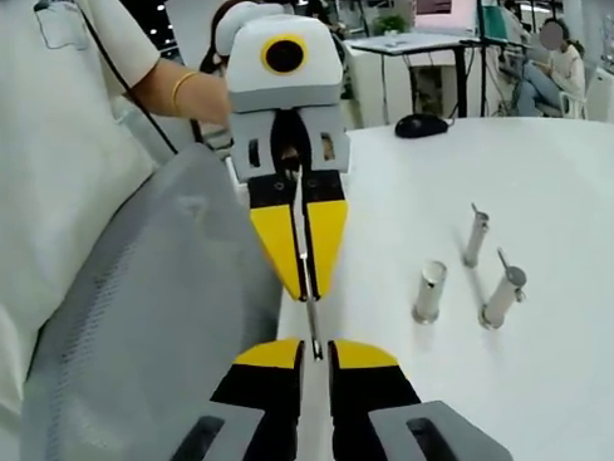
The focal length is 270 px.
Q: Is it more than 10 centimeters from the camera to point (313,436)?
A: yep
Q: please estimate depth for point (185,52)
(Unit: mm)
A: about 2921 millimeters
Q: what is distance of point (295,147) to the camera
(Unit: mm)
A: about 193 millimeters
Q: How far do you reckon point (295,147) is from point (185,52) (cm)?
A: about 411.7 centimeters
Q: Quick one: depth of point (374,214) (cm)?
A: about 32.8 centimeters
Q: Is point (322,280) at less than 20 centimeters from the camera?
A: yep
